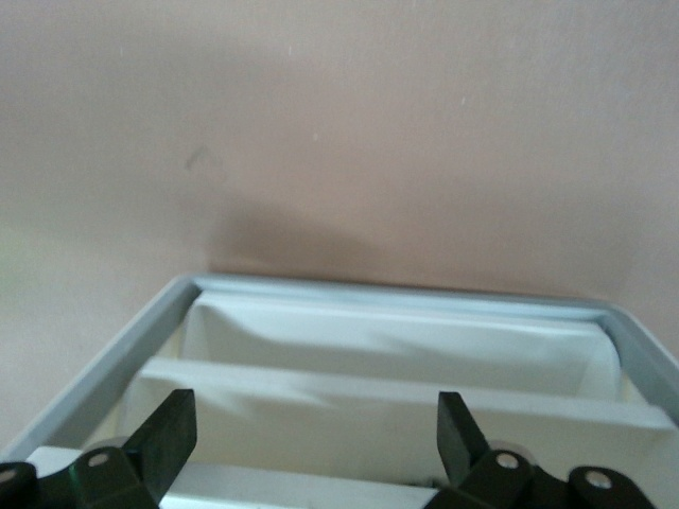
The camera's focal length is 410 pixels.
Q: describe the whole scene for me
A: A white, tiered plastic-looking object with a grey rim fills the lower part of the view, in front of a plain pinkish-beige surface. Two black gripper fingers reach in from the bottom corners. Soft shadows fall across the white sections and the surface behind.
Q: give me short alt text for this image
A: Black gripper fingers in front of a grey-rimmed white object with stepped sections.
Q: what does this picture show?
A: It shows a black two-fingered gripper over a white, grey-rimmed object with stepped sections, against a plain beige surface.
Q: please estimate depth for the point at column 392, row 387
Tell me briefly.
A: Maybe 192 mm.
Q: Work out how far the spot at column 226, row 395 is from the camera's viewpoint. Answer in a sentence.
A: It's about 201 mm away.
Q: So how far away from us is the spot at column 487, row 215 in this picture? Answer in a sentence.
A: I'd say 238 mm.
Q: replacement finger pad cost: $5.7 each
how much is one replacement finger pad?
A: One replacement finger pad costs $5.7.
